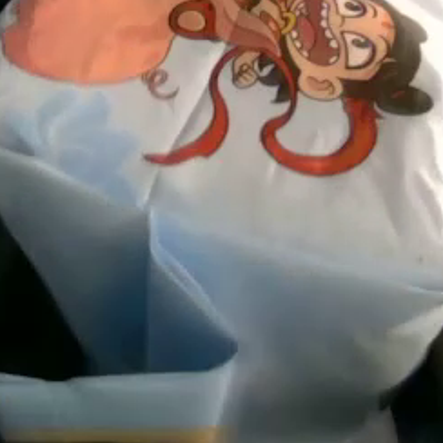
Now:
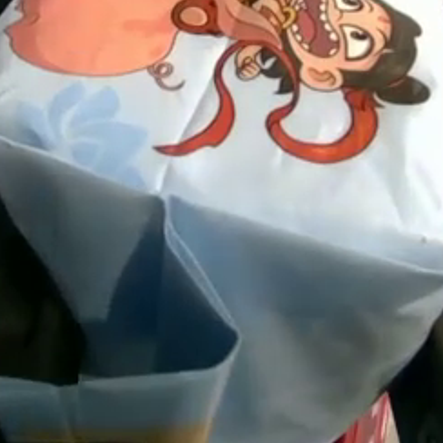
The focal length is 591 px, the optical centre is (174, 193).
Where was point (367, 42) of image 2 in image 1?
moved
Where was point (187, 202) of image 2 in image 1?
moved
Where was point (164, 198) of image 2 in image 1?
moved
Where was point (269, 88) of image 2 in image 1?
moved
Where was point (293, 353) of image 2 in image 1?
moved
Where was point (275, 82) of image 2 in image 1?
moved
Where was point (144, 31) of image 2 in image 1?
moved
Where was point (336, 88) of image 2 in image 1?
moved
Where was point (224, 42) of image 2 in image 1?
moved
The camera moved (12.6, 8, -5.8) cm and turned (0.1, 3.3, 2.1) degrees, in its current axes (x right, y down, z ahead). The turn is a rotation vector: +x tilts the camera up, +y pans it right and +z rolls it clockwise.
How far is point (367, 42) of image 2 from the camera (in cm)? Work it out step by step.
In image 1: it moved, so can't triangulate
Depth by eye ≈ 8.4 cm
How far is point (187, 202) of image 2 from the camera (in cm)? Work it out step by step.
In image 1: it moved, so can't triangulate
Depth by eye ≈ 7.0 cm
